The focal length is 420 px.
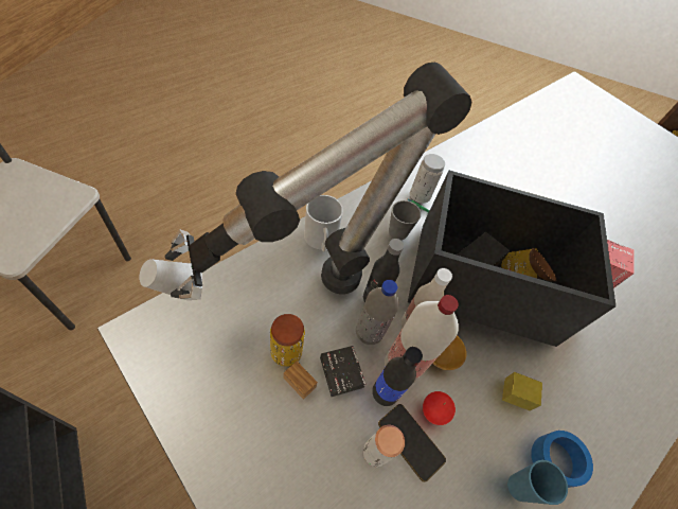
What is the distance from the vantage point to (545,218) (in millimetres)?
1039

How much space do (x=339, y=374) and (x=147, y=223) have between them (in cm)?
160.1

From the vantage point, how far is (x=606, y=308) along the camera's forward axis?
2.817 feet

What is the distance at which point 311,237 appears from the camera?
1.070 metres

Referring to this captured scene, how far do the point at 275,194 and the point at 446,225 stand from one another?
651mm

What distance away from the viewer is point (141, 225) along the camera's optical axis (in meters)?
2.092

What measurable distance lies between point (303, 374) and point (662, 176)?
1424 mm

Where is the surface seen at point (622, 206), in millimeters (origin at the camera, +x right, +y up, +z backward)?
(908, 154, -1339)

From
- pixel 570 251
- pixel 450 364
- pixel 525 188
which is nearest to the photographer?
pixel 450 364

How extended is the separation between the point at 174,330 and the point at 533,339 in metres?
0.854

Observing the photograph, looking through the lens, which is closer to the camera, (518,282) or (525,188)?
(518,282)

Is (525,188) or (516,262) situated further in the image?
(525,188)

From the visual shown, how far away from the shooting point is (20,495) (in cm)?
111.1

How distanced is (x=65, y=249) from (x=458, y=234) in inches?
71.15

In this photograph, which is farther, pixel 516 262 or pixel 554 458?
pixel 516 262

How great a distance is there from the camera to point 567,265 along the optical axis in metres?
1.067

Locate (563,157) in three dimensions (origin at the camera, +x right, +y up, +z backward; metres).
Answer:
(0.771, 0.334, -1.439)

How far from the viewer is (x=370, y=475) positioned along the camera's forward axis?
32.30 inches

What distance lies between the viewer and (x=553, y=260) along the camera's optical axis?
1149mm

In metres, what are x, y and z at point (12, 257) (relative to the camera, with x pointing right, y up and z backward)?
(-1.106, -0.009, -1.414)

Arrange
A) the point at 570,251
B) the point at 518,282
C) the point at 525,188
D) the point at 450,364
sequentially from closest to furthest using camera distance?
the point at 518,282 → the point at 450,364 → the point at 570,251 → the point at 525,188

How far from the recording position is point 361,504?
79.2 cm

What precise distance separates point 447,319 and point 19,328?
6.038 feet
